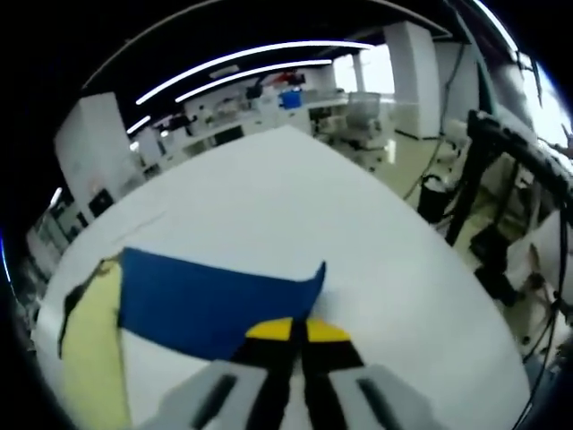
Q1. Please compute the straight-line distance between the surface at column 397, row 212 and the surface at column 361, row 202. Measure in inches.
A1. approximately 2.2 in

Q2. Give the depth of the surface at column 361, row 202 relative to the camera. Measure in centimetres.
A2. approximately 25.7 cm

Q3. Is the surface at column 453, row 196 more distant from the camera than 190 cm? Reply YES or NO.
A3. NO

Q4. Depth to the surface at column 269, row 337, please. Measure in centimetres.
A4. approximately 8.4 cm

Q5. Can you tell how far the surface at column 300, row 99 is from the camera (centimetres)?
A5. approximately 192.3 cm

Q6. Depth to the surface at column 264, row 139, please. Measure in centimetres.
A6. approximately 71.9 cm

